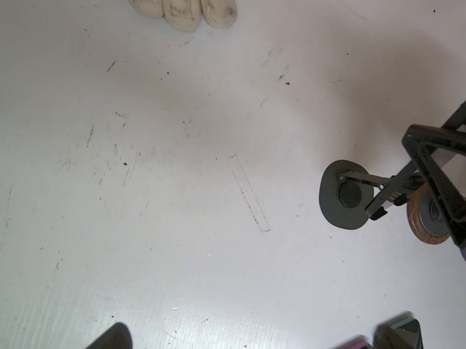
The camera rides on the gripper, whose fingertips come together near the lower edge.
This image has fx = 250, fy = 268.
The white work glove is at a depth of 10 in.
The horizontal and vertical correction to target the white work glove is 3 in left and 6 in up.
